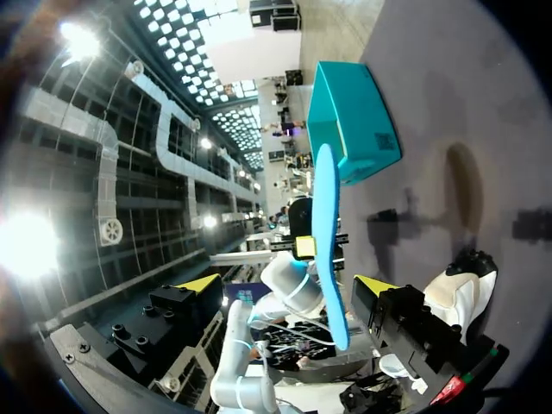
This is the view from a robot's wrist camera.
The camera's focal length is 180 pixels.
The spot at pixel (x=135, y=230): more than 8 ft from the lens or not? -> Yes
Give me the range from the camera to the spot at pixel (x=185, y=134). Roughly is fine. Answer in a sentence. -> The estimated depth of the spot at pixel (x=185, y=134) from the camera is 18 ft.
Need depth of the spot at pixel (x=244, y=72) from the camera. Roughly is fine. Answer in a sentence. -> The range from the camera to the spot at pixel (x=244, y=72) is 14 ft.
